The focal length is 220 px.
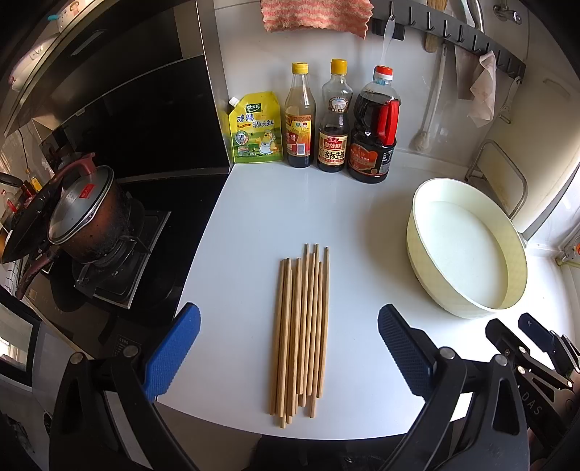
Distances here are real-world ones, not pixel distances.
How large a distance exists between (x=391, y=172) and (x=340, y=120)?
0.200 meters

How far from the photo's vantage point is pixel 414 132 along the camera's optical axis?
1.457ft

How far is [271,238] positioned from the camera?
1.290ft

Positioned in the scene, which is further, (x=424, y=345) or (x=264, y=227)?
(x=264, y=227)

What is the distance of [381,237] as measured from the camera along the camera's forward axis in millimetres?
387

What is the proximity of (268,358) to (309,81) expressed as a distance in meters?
0.526

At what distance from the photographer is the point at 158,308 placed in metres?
0.319

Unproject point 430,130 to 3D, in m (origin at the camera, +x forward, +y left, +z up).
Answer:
(0.420, -0.353, 0.281)

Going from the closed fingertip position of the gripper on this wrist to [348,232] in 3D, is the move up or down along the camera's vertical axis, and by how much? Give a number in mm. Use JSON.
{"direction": "up", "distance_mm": 54}

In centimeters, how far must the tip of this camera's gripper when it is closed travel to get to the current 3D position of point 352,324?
21.0

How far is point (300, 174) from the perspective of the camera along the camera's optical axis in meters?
0.497

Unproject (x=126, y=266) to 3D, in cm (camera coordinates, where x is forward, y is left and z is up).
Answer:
(36.3, 33.2, -4.9)

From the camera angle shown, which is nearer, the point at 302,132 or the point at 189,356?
the point at 189,356

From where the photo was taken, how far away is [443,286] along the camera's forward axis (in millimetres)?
253

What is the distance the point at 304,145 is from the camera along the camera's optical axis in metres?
0.453

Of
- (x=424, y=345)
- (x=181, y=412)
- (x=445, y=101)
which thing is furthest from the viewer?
(x=445, y=101)

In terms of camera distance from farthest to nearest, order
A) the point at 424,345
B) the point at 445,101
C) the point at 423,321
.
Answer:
the point at 445,101
the point at 423,321
the point at 424,345

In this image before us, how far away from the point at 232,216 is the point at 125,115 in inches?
15.63

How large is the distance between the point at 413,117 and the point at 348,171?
0.223 m

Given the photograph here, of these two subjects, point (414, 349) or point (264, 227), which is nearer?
point (414, 349)

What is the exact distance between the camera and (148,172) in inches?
20.94

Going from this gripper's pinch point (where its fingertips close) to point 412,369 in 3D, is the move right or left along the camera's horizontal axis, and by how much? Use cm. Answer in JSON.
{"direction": "right", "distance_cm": 5.0}

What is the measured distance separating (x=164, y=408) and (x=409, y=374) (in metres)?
0.340

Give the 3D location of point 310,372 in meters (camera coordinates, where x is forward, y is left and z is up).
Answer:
(0.259, -0.028, -0.174)

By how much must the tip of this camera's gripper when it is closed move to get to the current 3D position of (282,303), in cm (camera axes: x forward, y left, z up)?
(19.1, 1.0, -5.6)

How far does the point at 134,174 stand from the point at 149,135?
17.0 cm

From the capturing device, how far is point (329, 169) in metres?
0.488
